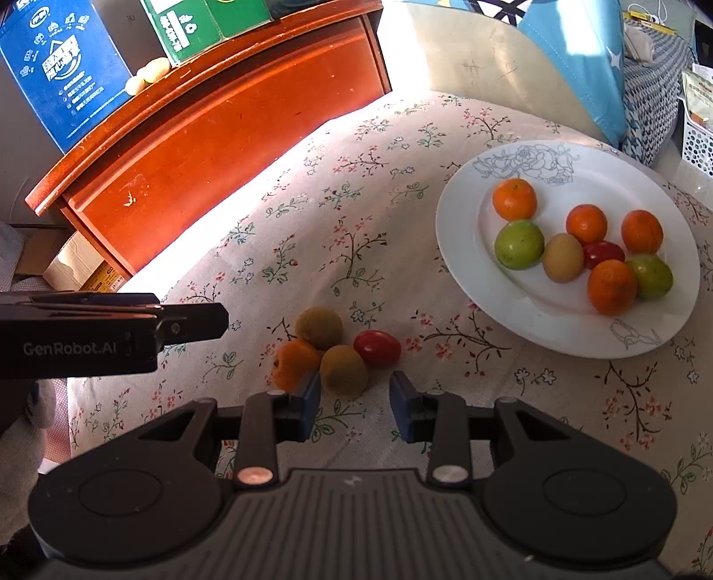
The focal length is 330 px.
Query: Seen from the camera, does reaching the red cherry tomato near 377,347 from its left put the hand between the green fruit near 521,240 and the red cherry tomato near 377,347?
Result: no
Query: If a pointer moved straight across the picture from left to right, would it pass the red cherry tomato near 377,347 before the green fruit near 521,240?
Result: yes
